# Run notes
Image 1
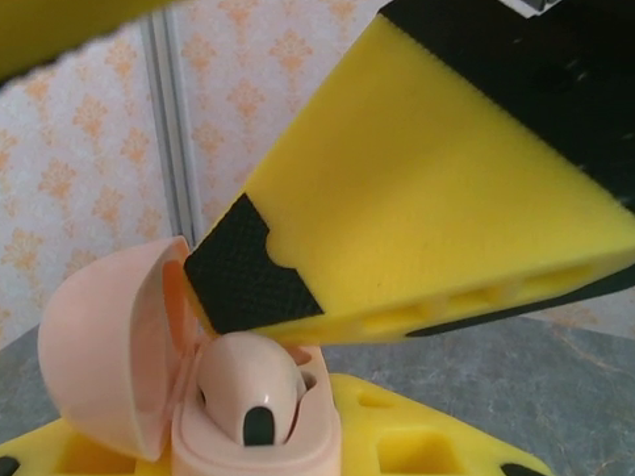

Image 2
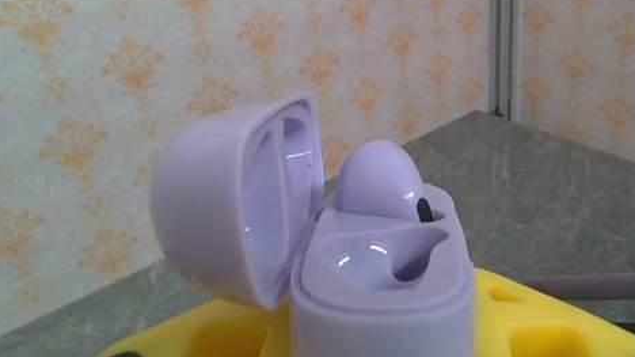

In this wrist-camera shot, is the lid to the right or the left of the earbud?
Left

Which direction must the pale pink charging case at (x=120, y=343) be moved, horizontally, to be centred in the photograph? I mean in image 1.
Right

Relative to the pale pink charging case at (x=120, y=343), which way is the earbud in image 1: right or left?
Right

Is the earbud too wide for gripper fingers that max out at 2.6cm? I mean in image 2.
No

